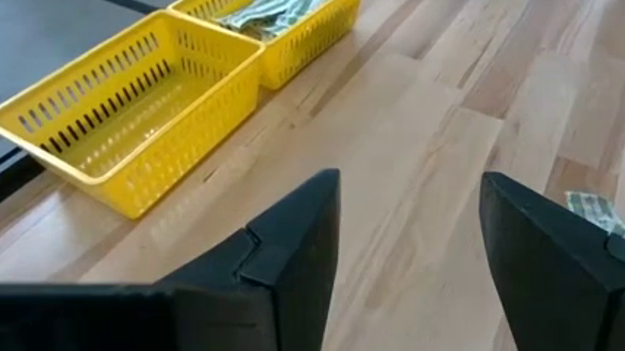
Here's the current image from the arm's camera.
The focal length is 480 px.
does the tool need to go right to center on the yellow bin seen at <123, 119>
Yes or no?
no
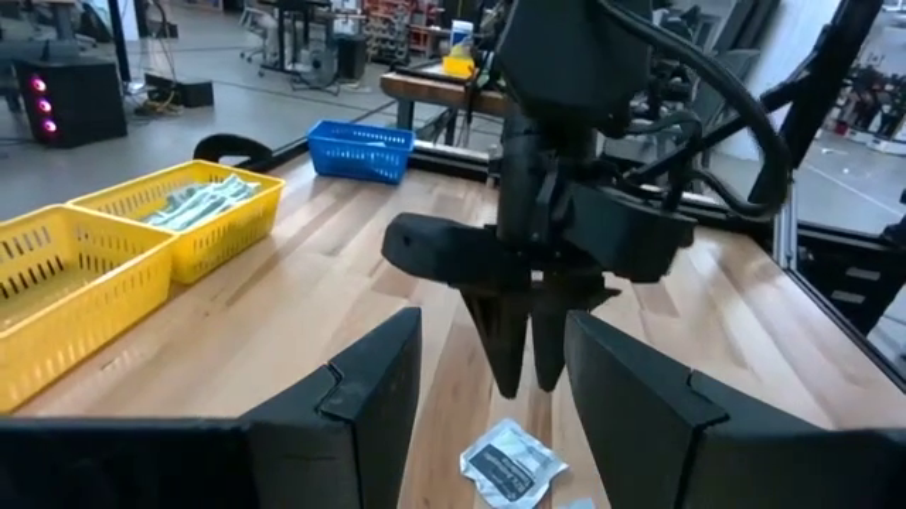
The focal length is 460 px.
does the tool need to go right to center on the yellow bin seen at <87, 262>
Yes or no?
no
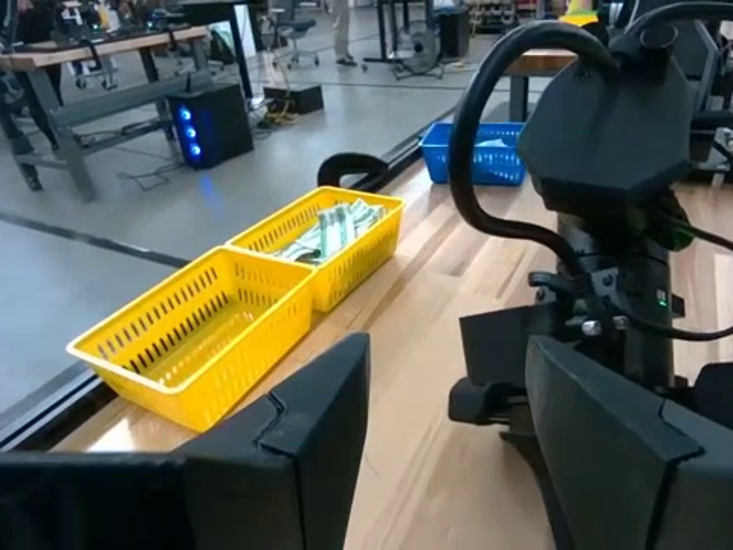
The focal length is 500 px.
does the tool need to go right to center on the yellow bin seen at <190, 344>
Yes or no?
no
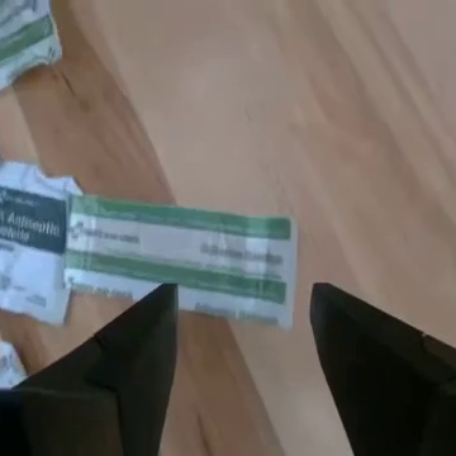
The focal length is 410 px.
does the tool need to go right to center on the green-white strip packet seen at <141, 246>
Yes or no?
no
